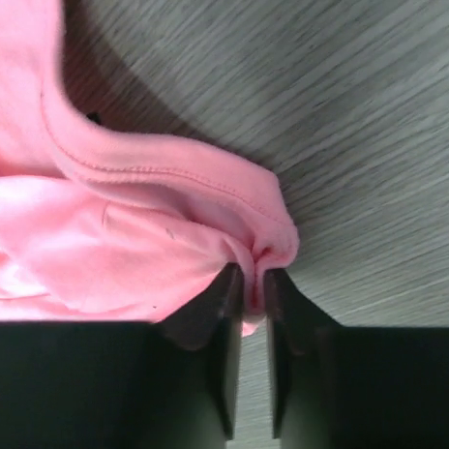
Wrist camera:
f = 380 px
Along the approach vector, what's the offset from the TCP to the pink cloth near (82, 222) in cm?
~1.6cm
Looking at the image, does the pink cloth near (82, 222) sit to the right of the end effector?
no
